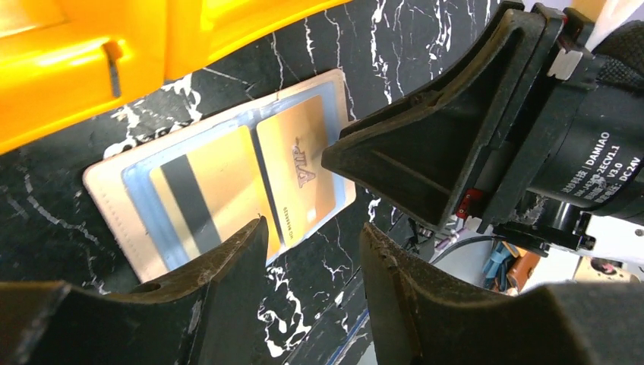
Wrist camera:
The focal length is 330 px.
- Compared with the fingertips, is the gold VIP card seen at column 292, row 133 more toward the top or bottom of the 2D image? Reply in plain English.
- The gold VIP card seen at column 292, row 133 is nearer the top of the 2D image than the fingertips.
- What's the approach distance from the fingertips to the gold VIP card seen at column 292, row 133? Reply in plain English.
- The forward offset of the gold VIP card seen at column 292, row 133 from the gripper's fingertips along the gripper's pointing direction is 6.7 centimeters.
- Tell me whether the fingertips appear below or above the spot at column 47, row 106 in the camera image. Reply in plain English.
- The fingertips appear below the spot at column 47, row 106 in the camera image.
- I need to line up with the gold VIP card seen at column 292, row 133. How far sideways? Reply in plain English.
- The lateral move that lines the hand up with the gold VIP card seen at column 292, row 133 is 1.2 centimeters to the left.
